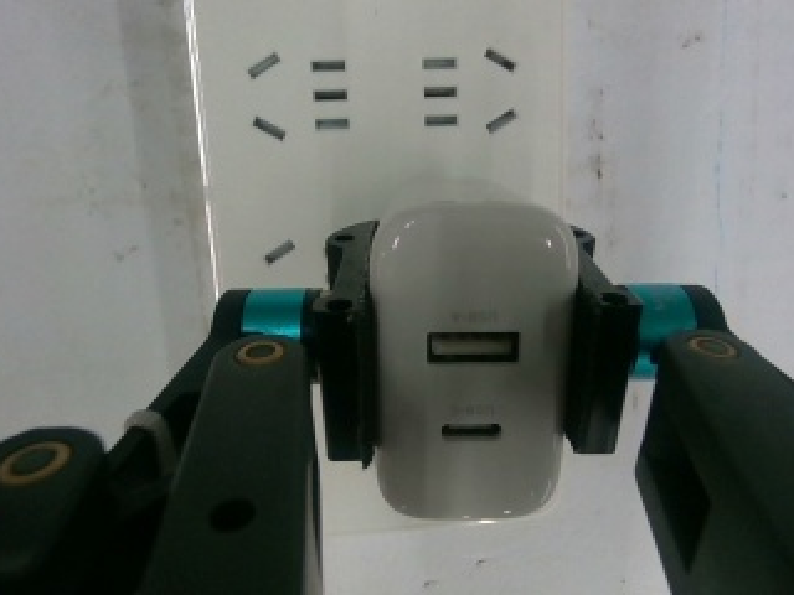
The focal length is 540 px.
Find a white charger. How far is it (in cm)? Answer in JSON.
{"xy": [472, 281], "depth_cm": 8.8}
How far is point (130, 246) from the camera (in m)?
0.153
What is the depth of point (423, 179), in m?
0.127
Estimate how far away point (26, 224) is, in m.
0.149
